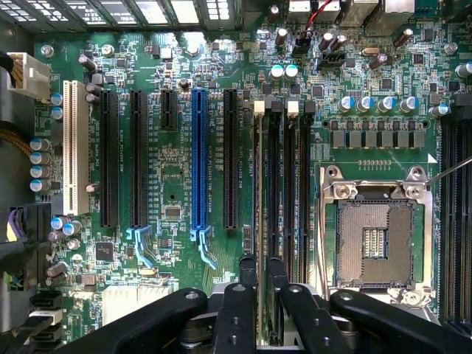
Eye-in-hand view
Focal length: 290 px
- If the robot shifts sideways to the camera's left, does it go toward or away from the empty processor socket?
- away from
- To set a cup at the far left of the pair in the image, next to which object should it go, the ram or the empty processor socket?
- the ram
